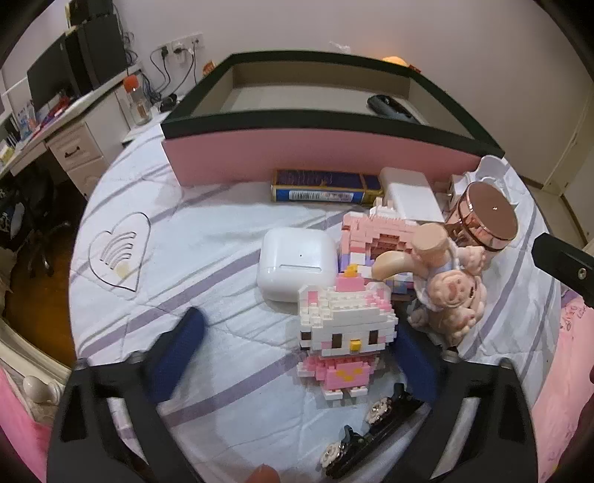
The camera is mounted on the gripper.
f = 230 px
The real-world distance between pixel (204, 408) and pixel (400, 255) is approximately 118 millimetres.
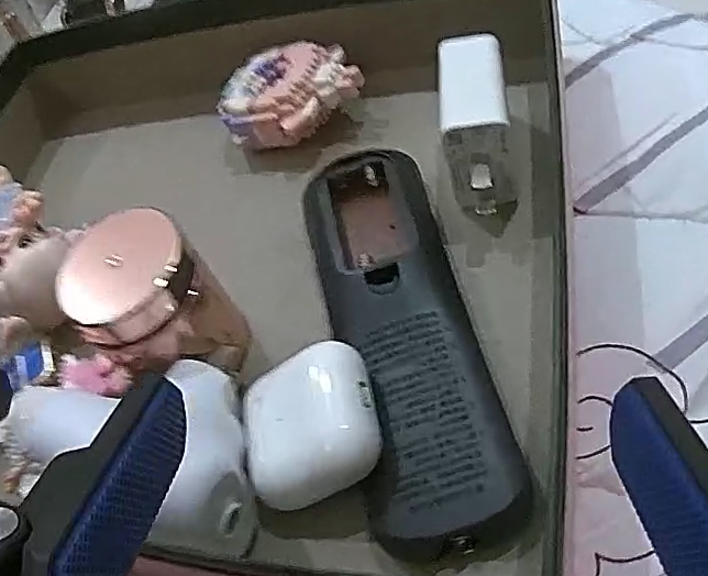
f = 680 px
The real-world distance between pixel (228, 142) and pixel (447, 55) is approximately 115 millimetres.
